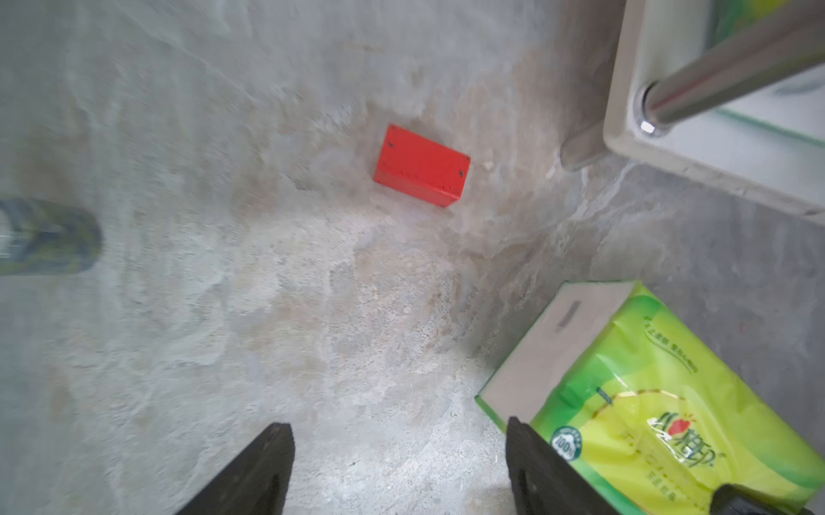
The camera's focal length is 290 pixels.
you're the gripper. is the red block less than 3 in from your fingertips? True or false?
Answer: False.
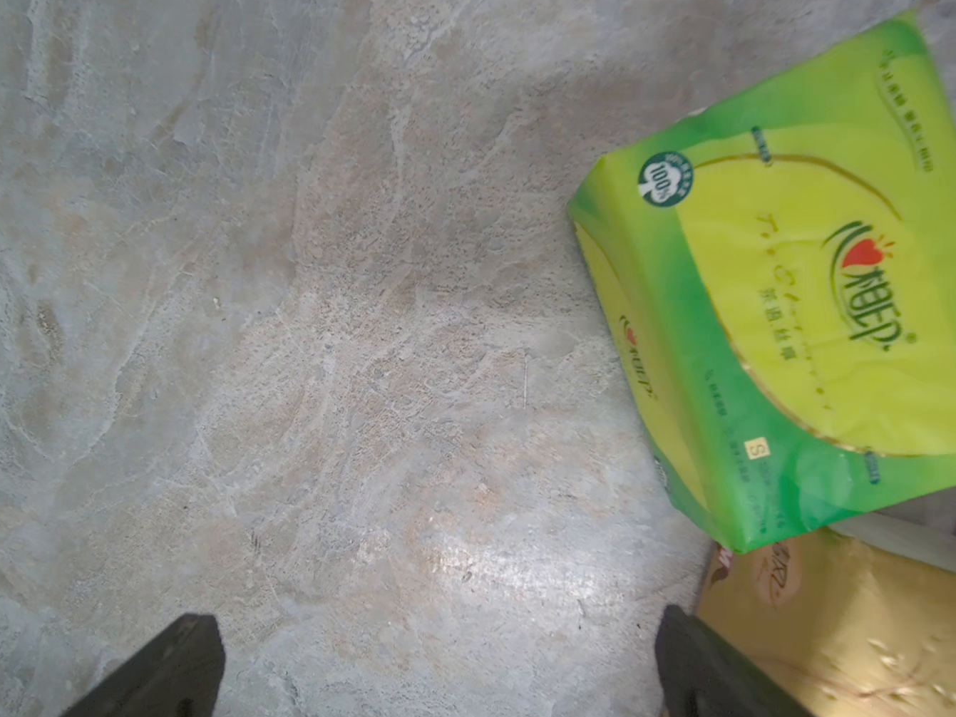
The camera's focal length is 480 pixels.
you're the gripper. is the gold box seen at 902,660 less than 10 in from your fingertips? True or false?
Answer: True.
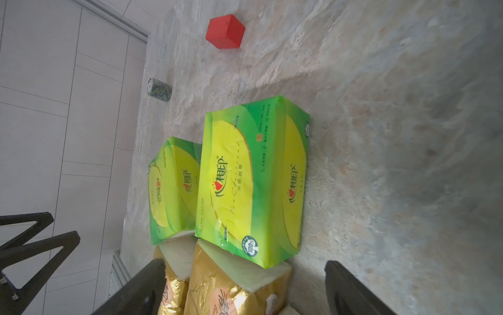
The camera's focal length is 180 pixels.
you're the gripper. is the straight green pack seen at 250,185 less than 4 in from your fingertips? True or false?
Answer: True.
